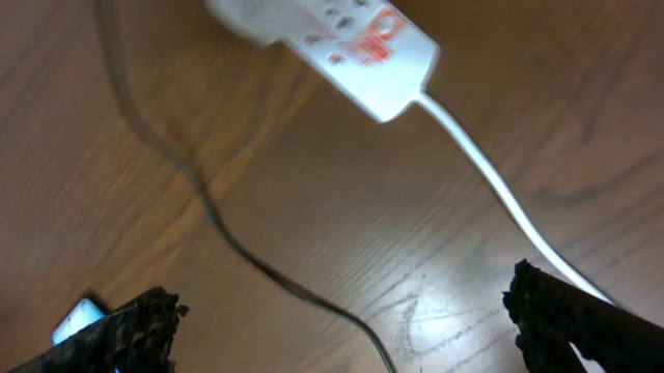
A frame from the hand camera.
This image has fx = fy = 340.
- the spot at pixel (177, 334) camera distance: 32.6 cm.
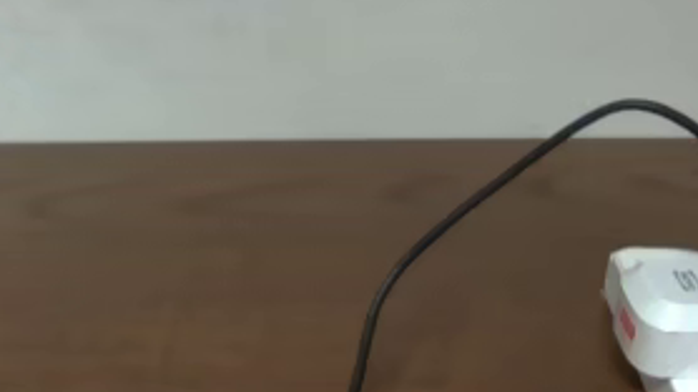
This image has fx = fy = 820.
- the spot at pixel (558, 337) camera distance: 39.5 cm.
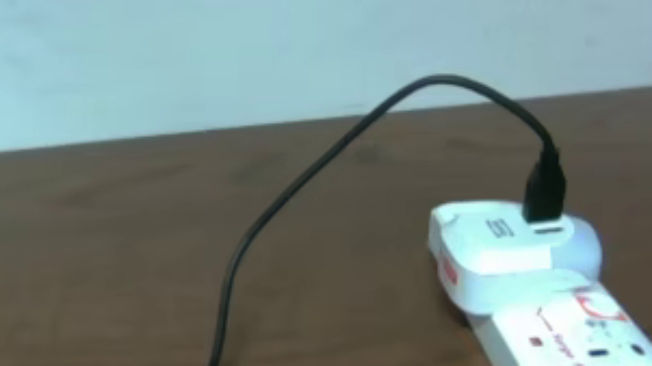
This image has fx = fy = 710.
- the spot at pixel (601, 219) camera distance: 46.6 cm.
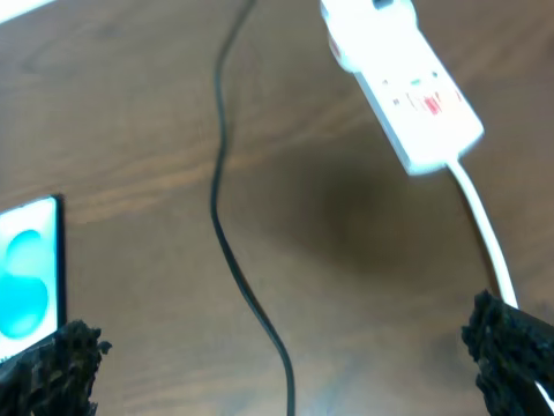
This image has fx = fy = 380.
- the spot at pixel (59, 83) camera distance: 42.7 cm.
